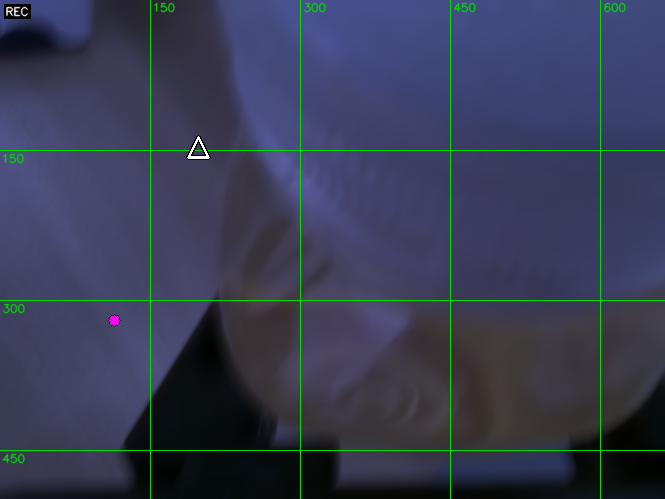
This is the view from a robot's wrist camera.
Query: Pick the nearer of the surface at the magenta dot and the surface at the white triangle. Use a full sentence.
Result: Between the surface at the magenta dot and the surface at the white triangle, the lens is nearest to the surface at the magenta dot.
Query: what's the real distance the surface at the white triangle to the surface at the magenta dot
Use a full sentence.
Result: The direct distance between the surface at the white triangle and the surface at the magenta dot works out to 20.3 cm.
